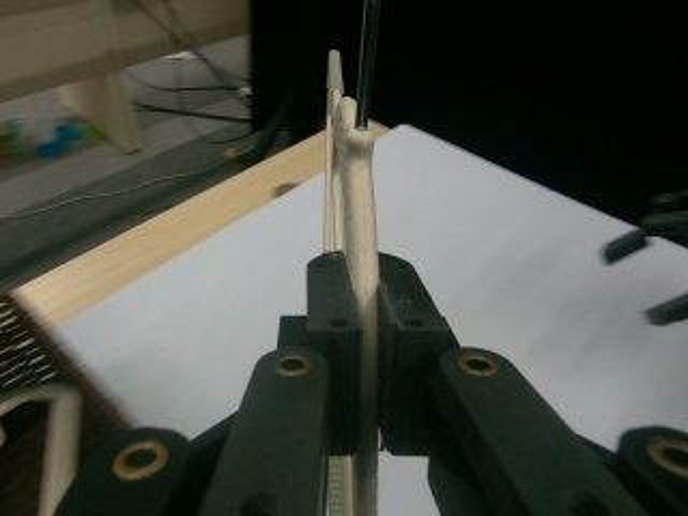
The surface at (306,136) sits 63 inches from the camera.
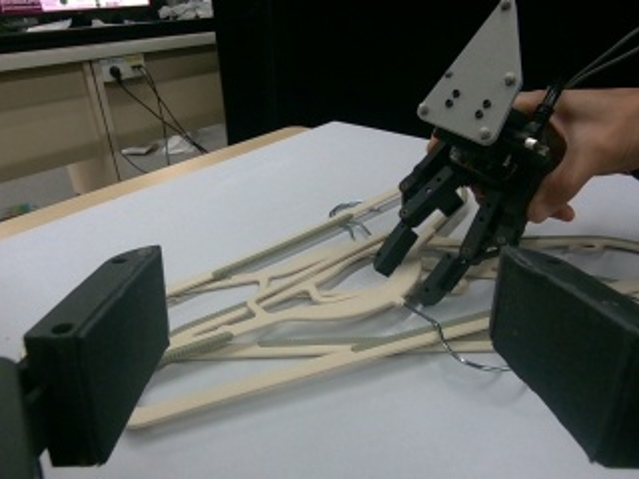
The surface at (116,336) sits 3 inches from the camera.
